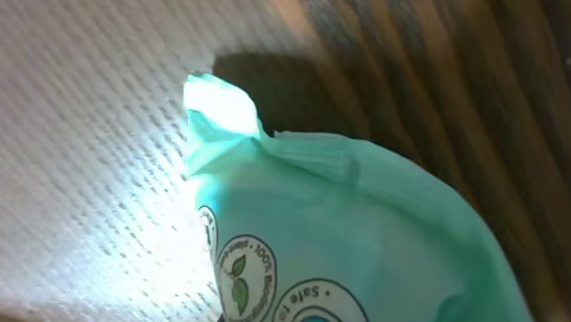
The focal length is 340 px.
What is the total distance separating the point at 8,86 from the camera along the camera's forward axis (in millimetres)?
91

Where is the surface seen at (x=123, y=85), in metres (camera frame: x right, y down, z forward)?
(-0.040, -0.018, 0.086)

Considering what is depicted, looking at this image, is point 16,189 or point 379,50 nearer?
point 379,50

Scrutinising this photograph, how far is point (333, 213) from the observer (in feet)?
0.205

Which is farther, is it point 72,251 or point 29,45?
point 72,251

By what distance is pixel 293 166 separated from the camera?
0.070 metres

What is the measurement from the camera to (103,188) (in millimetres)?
98

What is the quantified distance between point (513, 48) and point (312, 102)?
4.5 cm

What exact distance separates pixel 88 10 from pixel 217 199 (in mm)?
53

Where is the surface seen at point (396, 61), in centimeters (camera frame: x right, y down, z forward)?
(2.5, -2.2, 7.5)

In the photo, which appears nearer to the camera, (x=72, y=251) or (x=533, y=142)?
(x=533, y=142)

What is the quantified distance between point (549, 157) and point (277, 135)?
0.065 meters

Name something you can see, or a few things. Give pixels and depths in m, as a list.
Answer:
- blurred mint packet [365,256]: 0.057 m

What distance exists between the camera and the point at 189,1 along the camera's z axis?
0.077 meters

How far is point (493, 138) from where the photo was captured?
78mm

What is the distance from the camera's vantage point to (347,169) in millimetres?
67

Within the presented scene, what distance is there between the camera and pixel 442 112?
77 millimetres

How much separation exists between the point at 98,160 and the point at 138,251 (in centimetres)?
3.0
